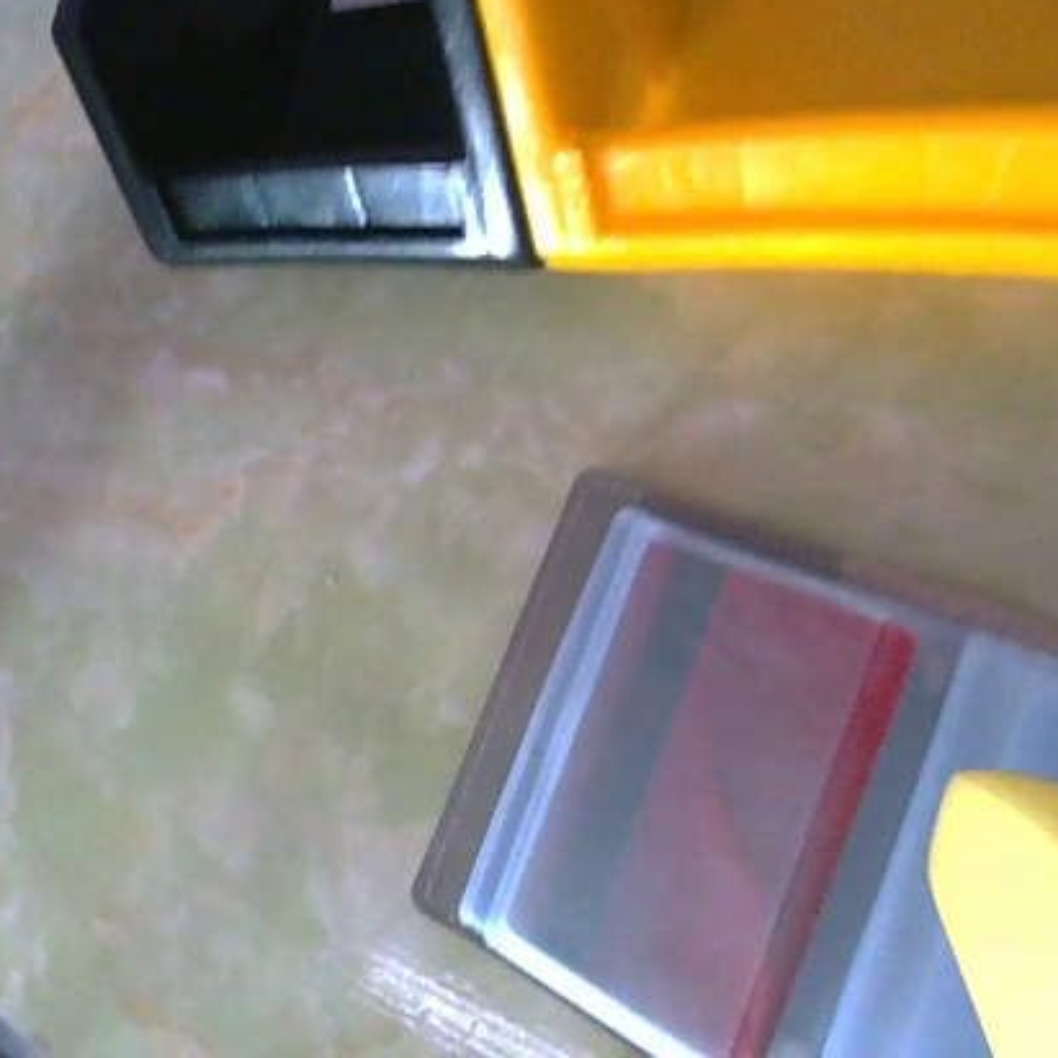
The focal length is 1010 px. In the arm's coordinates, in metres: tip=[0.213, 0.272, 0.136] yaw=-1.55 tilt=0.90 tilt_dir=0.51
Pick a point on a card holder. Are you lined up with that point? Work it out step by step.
Card holder: pixel (706, 814)
Where the gripper would land, going straight down: (771, 802)
Offset right in the picture ≈ -0.012 m
Offset up in the picture ≈ -0.002 m
Picture right, in the arm's axes = (cos(yaw), sin(yaw)) = (cos(-1.55), sin(-1.55)) = (0.021, -1.000)
Picture up, in the arm's axes = (-sin(yaw), cos(yaw)) = (1.000, 0.021)
Move = offset right · picture right + offset up · picture up = -0.012 · (0.021, -1.000) + (-0.002) · (1.000, 0.021) = (-0.002, 0.012) m
New position = tip + move = (0.213, 0.272) + (-0.002, 0.012) = (0.211, 0.284) m
Length of the move = √((-0.002)² + 0.012²) = 0.012 m
Lined up (within 0.02 m)? 0.012 < 0.02, so yes
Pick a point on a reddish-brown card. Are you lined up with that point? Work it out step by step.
Reddish-brown card: pixel (745, 763)
Where the gripper would land, going straight down: (771, 802)
Offset right in the picture ≈ -0.004 m
Offset up in the picture ≈ 0.007 m
Picture right, in the arm's axes = (cos(yaw), sin(yaw)) = (cos(-1.55), sin(-1.55)) = (0.021, -1.000)
Picture up, in the arm's axes = (-sin(yaw), cos(yaw)) = (1.000, 0.021)
Move = offset right · picture right + offset up · picture up = -0.004 · (0.021, -1.000) + 0.007 · (1.000, 0.021) = (0.007, 0.004) m
New position = tip + move = (0.213, 0.272) + (0.007, 0.004) = (0.220, 0.276) m
Length of the move = √(0.007² + 0.004²) = 0.008 m
Lined up (within 0.02 m)? 0.008 < 0.02, so yes
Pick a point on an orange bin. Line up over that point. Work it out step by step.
Orange bin: pixel (837, 158)
Where the gripper would land, going straight down: (771, 802)
Offset right in the picture ≈ 0.035 m
Offset up in the picture ≈ 0.105 m
Picture right, in the arm's axes = (cos(yaw), sin(yaw)) = (cos(-1.55), sin(-1.55)) = (0.021, -1.000)
Picture up, in the arm's axes = (-sin(yaw), cos(yaw)) = (1.000, 0.021)
Move = offset right · picture right + offset up · picture up = 0.035 · (0.021, -1.000) + 0.105 · (1.000, 0.021) = (0.106, -0.033) m
New position = tip + move = (0.213, 0.272) + (0.106, -0.033) = (0.319, 0.239) m
Length of the move = √(0.106² + (-0.033)²) = 0.111 m
Lined up before moving (within 0.02 m)? 0.111 ≥ 0.02, so no
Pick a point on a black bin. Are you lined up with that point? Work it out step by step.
Black bin: pixel (294, 104)
Where the gripper would land, going straight down: (771, 802)
Offset right in the picture ≈ -0.114 m
Offset up in the picture ≈ 0.199 m
Picture right, in the arm's axes = (cos(yaw), sin(yaw)) = (cos(-1.55), sin(-1.55)) = (0.021, -1.000)
Picture up, in the arm's axes = (-sin(yaw), cos(yaw)) = (1.000, 0.021)
Move = offset right · picture right + offset up · picture up = -0.114 · (0.021, -1.000) + 0.199 · (1.000, 0.021) = (0.197, 0.118) m
New position = tip + move = (0.213, 0.272) + (0.197, 0.118) = (0.410, 0.390) m
Length of the move = √(0.197² + 0.118²) = 0.230 m
Lined up (within 0.02 m)? 0.230 ≥ 0.02, so no
